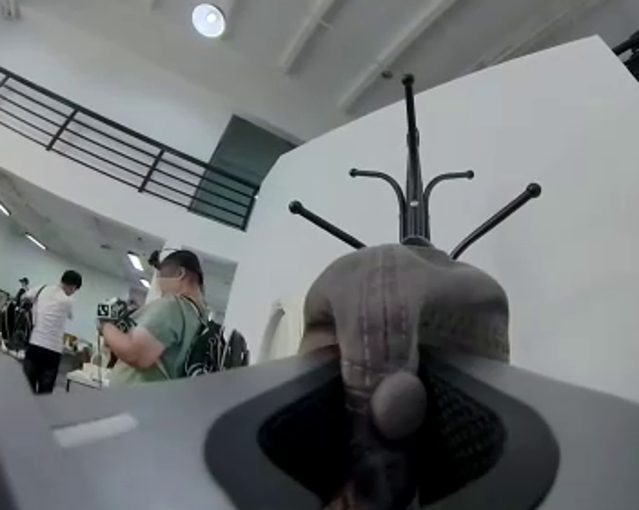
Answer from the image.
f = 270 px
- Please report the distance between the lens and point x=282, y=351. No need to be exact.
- 1.6 metres
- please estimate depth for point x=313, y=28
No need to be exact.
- 4.0 metres
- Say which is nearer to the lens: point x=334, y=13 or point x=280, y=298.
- point x=280, y=298
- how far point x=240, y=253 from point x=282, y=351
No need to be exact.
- 2.6 metres
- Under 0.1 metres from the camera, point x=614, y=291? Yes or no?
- no
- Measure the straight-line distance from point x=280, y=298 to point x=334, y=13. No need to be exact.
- 4.8 metres
